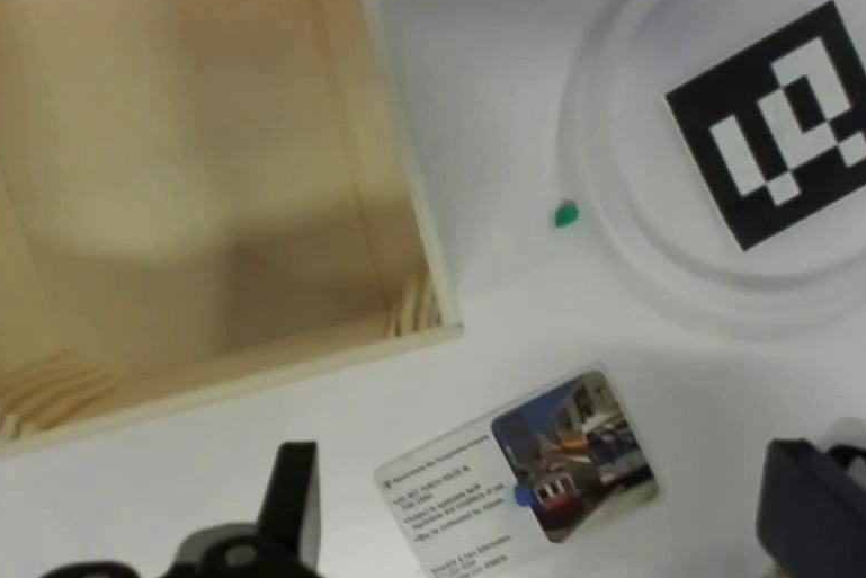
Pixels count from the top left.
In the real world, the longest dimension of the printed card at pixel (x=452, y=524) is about 8.5 centimeters.
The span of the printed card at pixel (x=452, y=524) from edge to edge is 5.1 centimeters.
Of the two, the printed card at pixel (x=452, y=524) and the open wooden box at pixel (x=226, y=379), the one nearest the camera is the open wooden box.
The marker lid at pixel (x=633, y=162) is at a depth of 25.5 centimeters.
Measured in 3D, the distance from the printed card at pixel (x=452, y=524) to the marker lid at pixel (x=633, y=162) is 13.1 centimeters.
